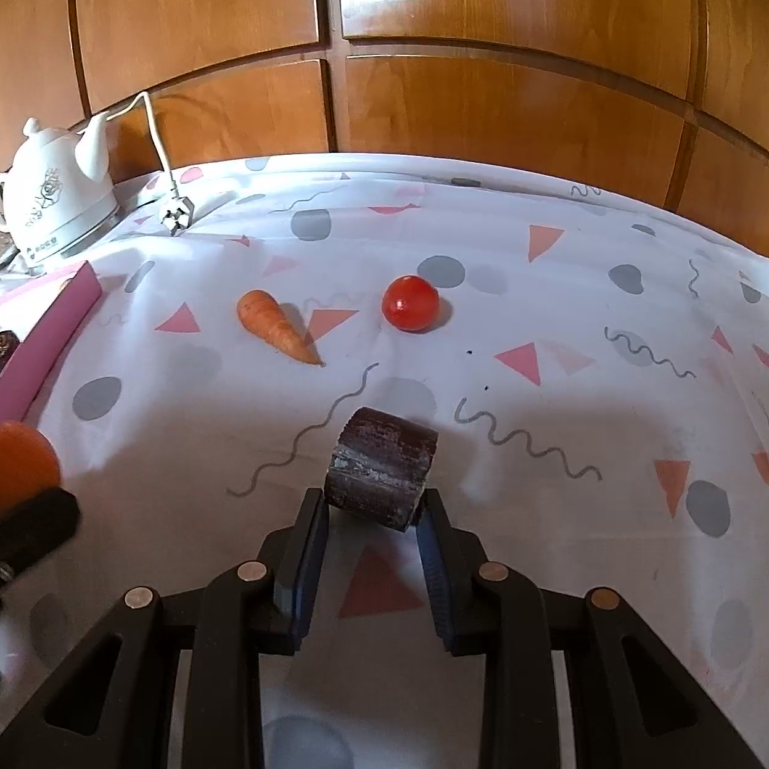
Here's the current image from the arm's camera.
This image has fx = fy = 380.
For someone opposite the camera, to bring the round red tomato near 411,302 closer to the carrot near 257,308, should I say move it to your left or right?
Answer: Right
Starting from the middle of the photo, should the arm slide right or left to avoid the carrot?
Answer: Right
